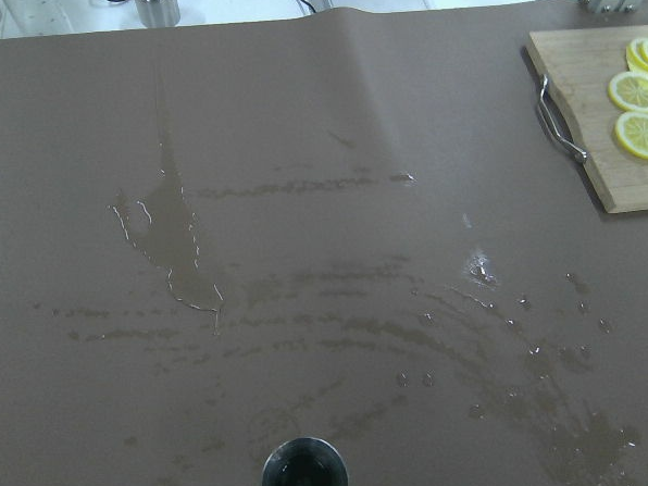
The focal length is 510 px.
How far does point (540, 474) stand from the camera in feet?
1.266

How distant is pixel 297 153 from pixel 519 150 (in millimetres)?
232

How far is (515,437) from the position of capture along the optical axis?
0.397 meters

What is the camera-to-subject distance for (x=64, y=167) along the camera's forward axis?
48.6 centimetres

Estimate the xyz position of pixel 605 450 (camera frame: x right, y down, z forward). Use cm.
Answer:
(22.1, 16.3, 39.7)

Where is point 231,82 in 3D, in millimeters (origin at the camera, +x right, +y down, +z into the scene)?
(-101, -175, 549)

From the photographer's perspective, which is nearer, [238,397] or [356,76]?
[238,397]

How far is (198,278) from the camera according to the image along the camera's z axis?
0.442 meters

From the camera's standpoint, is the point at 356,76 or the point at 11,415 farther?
the point at 356,76

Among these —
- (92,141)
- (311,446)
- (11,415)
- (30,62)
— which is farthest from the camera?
(30,62)

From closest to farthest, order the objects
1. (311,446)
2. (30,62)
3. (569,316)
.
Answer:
1. (311,446)
2. (569,316)
3. (30,62)

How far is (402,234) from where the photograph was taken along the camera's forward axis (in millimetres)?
476

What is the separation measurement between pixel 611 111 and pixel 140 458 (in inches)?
22.10

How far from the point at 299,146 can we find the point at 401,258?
157mm

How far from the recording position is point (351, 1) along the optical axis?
727mm

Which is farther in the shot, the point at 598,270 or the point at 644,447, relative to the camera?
the point at 598,270

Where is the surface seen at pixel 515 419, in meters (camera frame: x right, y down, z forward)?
(0.153, 0.141, 0.404)

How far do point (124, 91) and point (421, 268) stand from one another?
0.358 m

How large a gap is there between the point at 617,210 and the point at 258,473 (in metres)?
0.407

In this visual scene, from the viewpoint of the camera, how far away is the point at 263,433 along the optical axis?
0.387 m

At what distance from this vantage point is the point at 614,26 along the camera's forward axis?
2.033 ft

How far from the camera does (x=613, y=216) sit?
19.67 inches

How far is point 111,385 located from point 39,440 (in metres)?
0.061
